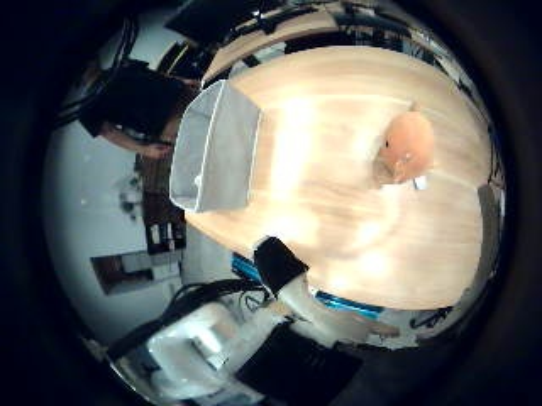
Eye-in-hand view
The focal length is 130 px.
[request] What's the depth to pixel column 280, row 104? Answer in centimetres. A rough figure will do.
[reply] 32 cm
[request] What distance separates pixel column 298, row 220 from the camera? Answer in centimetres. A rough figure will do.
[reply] 30 cm
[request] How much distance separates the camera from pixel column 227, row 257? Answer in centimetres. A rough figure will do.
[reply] 156 cm
